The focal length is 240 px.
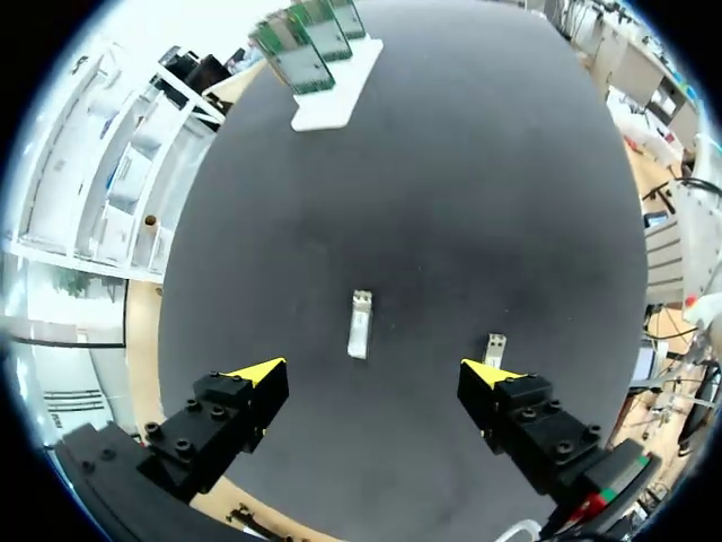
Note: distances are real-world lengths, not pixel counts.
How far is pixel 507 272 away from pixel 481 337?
0.188 ft

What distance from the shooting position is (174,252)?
0.295 metres

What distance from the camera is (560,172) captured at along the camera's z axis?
0.556 feet

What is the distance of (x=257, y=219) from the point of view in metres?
0.249

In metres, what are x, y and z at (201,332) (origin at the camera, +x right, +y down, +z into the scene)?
(-0.228, 0.075, 0.251)

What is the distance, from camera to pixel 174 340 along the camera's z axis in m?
0.268

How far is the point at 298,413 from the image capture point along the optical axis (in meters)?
0.201

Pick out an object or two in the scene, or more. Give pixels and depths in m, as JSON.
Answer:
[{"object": "optical module", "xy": [360, 325], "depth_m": 0.191}]

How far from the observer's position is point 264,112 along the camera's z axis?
0.292 meters

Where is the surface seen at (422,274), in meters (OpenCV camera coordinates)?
(0.042, -0.001, 0.194)

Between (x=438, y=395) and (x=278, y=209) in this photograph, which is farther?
(x=278, y=209)

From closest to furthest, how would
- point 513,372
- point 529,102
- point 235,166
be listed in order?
point 513,372 → point 529,102 → point 235,166

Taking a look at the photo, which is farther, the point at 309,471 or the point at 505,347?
the point at 309,471

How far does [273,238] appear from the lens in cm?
23.8

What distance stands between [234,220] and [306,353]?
19.1 cm

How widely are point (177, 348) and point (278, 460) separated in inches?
8.95

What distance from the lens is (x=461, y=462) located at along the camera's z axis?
15.6 cm

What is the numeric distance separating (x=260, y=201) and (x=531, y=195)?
0.295 m
